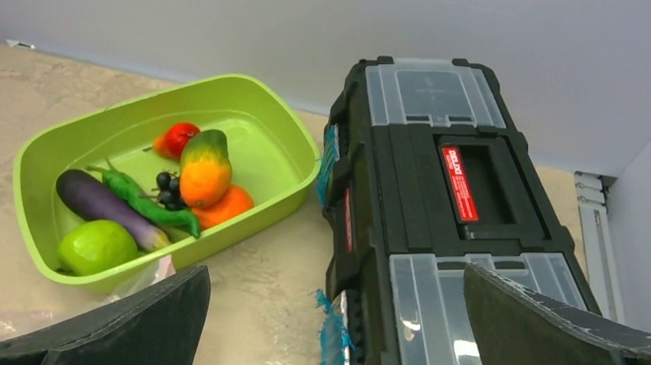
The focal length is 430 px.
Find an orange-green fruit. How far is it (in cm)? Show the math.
Location: (203, 161)
Opposite edges: (180, 169), (231, 169)
Size in pixels = 231 - 180 = 51 px
Actual size: about 5.9 cm
Depth = focal length * actual size / size in pixels = 430 * 5.9 / 51 = 49.7 cm
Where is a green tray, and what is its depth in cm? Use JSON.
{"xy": [227, 102], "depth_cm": 70.3}
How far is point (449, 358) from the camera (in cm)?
28.1
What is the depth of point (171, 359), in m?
0.110
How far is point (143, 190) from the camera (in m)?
0.577
